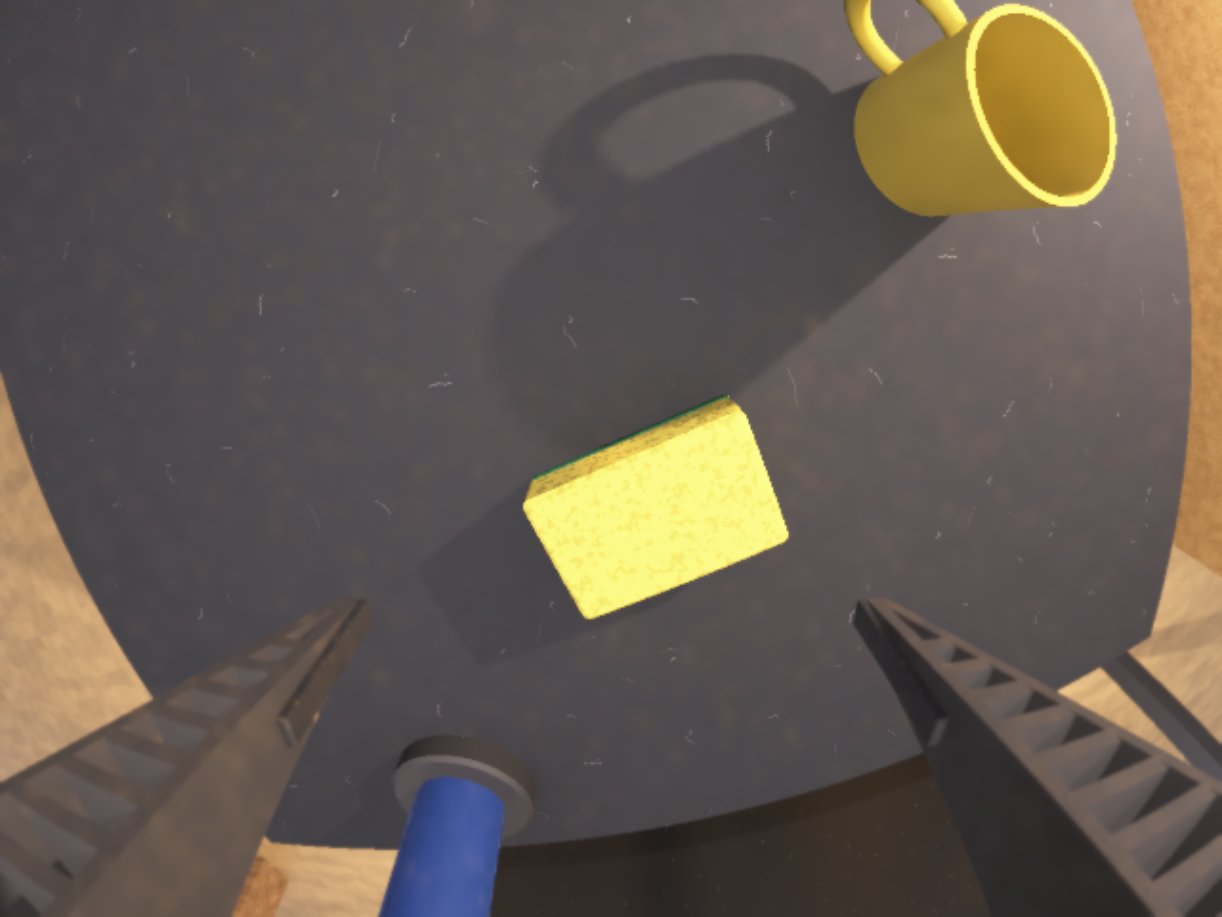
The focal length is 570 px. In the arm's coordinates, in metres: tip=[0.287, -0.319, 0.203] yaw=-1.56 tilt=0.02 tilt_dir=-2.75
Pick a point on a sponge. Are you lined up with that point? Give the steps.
Sponge: pixel (655, 507)
Spot straight below the gripper: (610, 427)
Gap right in the picture ≈ 0.017 m
Gap up in the picture ≈ -0.023 m
Picture right, in the arm's axes = (cos(yaw), sin(yaw)) = (cos(-1.56), sin(-1.56)) = (0.011, -1.000)
Picture up, in the arm's axes = (-sin(yaw), cos(yaw)) = (1.000, 0.011)
Move = gap right * picture right + gap up * picture up = 0.017 * (0.011, -1.000) + (-0.023) * (1.000, 0.011) = (-0.023, -0.017) m
Target = tip + move = (0.287, -0.319) + (-0.023, -0.017) = (0.264, -0.336) m
Length of the move = sqrt((-0.023)^2 + (-0.017)^2) = 0.029 m
Lined up (within 0.02 m)? 0.029 >= 0.02, so no
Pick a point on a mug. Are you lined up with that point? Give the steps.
Mug: pixel (946, 128)
Spot straight below the gripper: (610, 427)
Gap right in the picture ≈ 0.107 m
Gap up in the picture ≈ 0.120 m
Picture right, in the arm's axes = (cos(yaw), sin(yaw)) = (cos(-1.56), sin(-1.56)) = (0.011, -1.000)
Picture up, in the arm's axes = (-sin(yaw), cos(yaw)) = (1.000, 0.011)
Move = gap right * picture right + gap up * picture up = 0.107 * (0.011, -1.000) + 0.120 * (1.000, 0.011) = (0.121, -0.106) m
Target = tip + move = (0.287, -0.319) + (0.121, -0.106) = (0.408, -0.425) m
Length of the move = sqrt(0.121^2 + (-0.106)^2) = 0.161 m
Lined up (within 0.02 m)? 0.161 >= 0.02, so no
